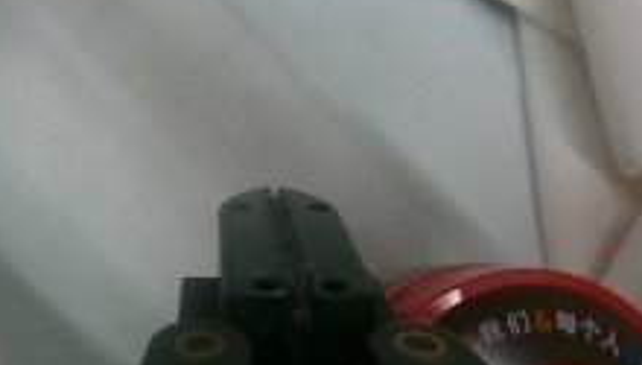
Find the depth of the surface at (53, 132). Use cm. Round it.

Approximately 15 centimeters.

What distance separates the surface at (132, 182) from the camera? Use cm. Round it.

Its depth is about 15 centimeters.

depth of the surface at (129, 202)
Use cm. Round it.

That's 15 centimeters.

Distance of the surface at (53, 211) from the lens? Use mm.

Depth: 144 millimeters.

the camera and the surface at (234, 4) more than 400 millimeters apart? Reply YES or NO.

NO

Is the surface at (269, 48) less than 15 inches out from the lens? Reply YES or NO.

YES

